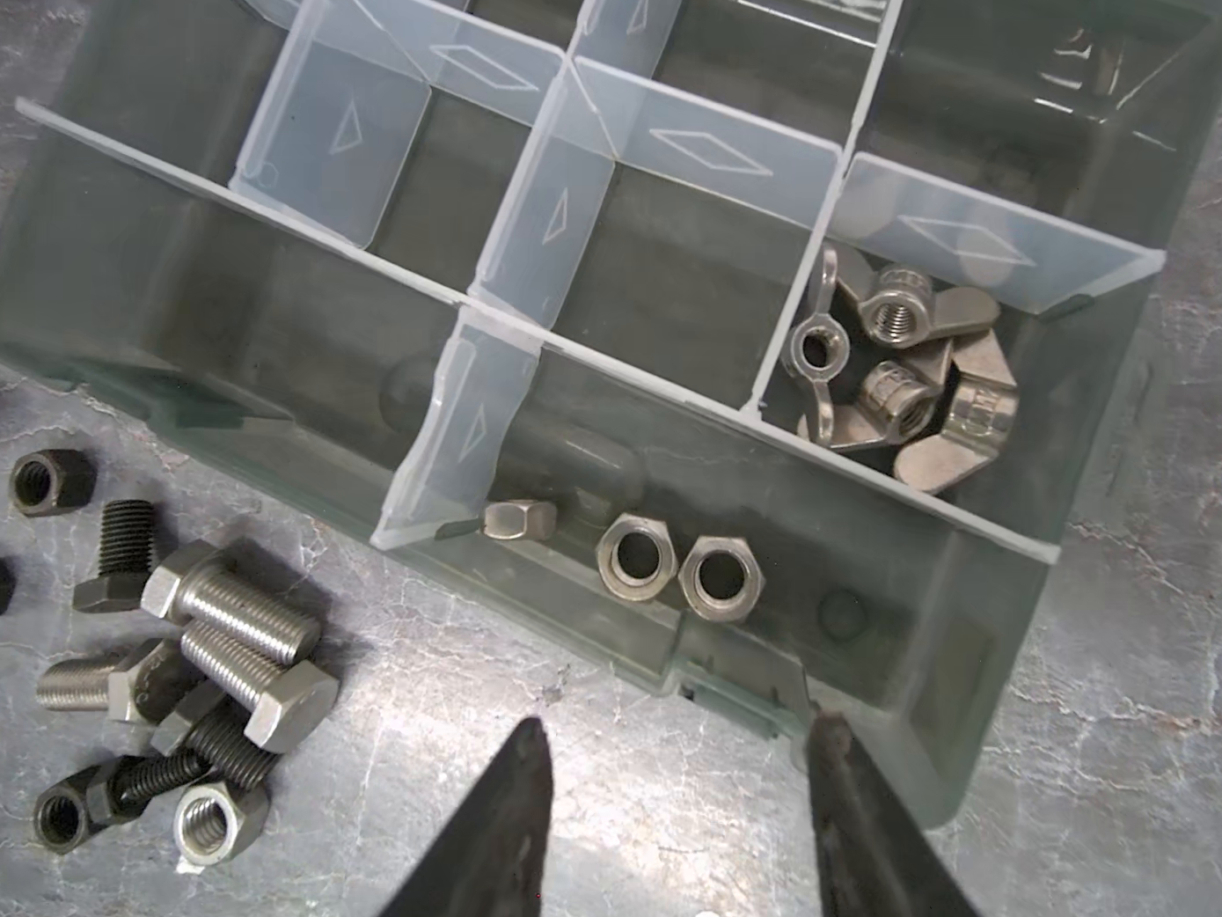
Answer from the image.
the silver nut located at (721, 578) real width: 24 millimetres.
